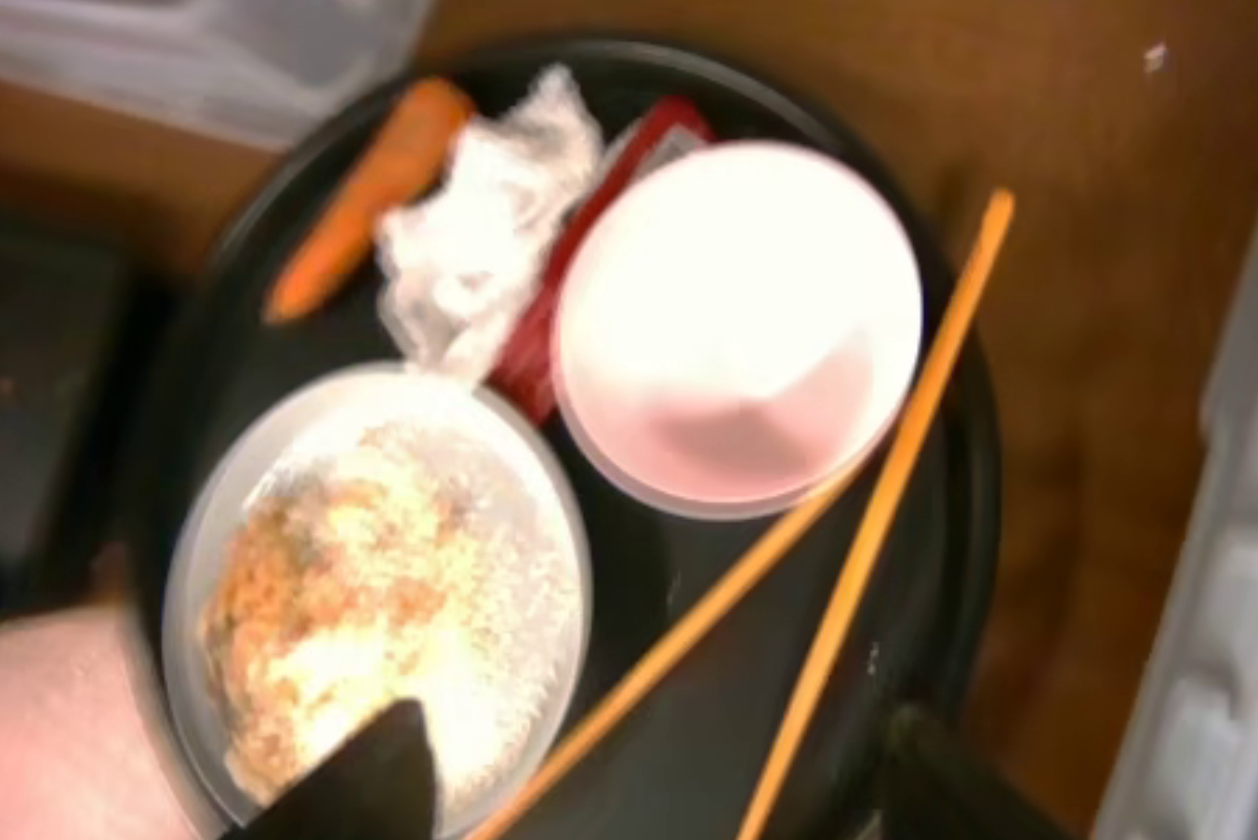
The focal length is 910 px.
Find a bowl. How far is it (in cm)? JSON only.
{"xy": [740, 311], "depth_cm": 34.2}
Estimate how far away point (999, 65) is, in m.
0.335
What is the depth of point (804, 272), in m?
0.322
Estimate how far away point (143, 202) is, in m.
0.467
